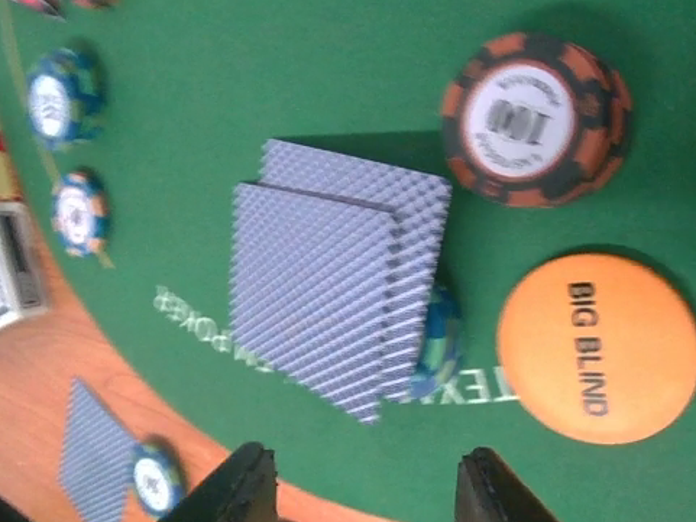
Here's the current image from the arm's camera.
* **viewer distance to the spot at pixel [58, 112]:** 250 millimeters
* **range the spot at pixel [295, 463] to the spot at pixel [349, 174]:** 116 millimeters
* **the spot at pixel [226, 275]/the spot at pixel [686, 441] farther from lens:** the spot at pixel [226, 275]
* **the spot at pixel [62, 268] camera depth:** 301 millimeters
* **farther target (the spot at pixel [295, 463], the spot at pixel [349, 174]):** the spot at pixel [295, 463]
